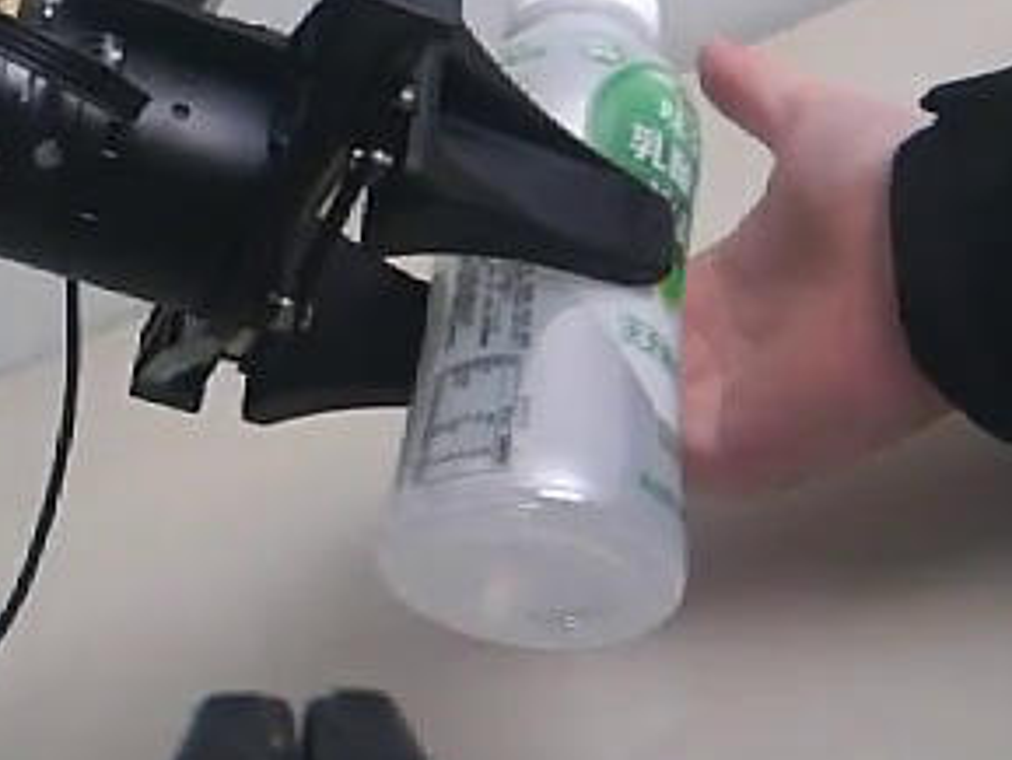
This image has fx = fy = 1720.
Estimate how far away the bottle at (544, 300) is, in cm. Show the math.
Physical size ≈ 5.4 cm
Opposite edges: (431, 297), (676, 304)
Apparent size = √((676 - 431)² + (304 - 297)²) = 245 px
Depth = focal length × physical size / apparent size = 1720 × 5.4 / 245 = 37.9 cm
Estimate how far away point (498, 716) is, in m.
0.48
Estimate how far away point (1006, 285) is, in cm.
36.9
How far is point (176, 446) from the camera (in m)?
0.75
